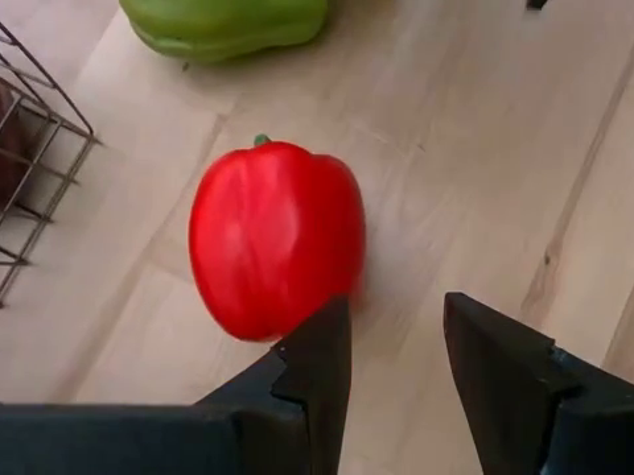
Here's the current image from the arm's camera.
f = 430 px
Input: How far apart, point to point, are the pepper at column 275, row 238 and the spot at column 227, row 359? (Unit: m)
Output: 0.096
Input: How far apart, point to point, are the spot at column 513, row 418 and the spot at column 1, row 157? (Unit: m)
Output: 0.252
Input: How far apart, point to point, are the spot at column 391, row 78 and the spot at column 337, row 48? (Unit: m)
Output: 0.036
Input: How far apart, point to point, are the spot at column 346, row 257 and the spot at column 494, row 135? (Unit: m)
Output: 0.121
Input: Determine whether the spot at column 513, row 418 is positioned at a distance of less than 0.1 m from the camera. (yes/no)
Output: Yes
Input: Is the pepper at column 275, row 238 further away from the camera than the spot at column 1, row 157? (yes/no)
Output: No
